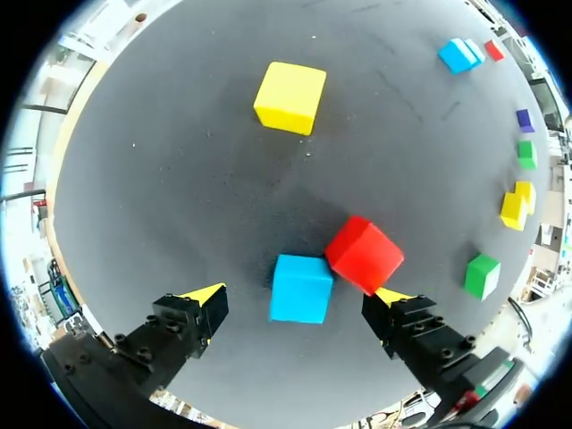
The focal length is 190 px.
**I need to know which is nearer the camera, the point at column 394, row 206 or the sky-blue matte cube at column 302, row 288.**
sky-blue matte cube at column 302, row 288

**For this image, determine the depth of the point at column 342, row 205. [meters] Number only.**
0.113

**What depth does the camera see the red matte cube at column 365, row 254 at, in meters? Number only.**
0.088

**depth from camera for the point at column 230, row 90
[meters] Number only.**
0.103

